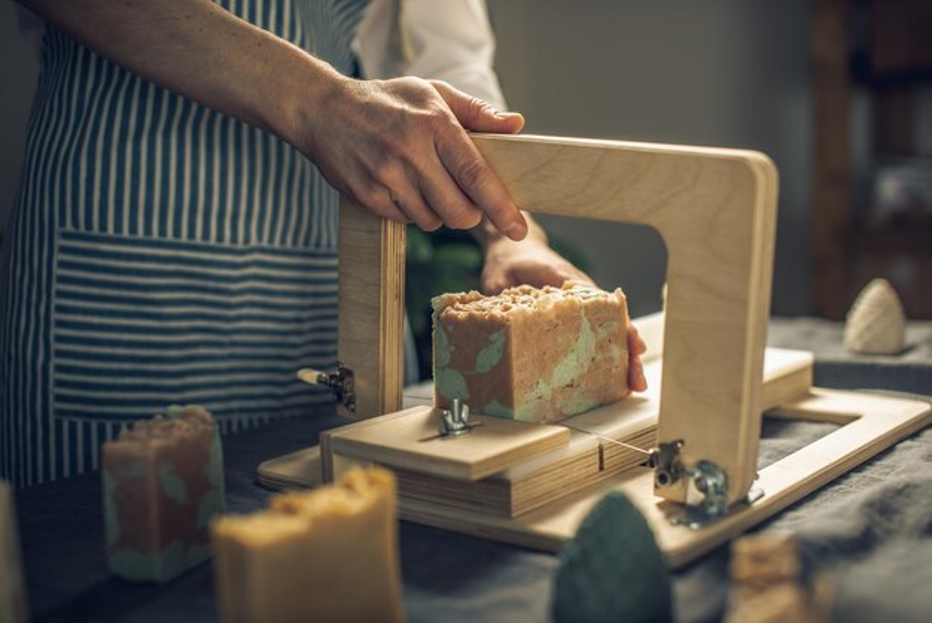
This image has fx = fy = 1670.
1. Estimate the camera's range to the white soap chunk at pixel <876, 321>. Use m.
1.467 m
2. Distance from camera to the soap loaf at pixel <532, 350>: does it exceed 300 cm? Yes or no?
no
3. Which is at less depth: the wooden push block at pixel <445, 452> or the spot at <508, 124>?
the wooden push block at pixel <445, 452>
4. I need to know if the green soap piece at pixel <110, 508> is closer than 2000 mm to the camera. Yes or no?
yes
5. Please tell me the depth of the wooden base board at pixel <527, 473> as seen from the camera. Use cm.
102.5 cm
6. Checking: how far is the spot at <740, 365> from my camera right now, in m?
0.995 m
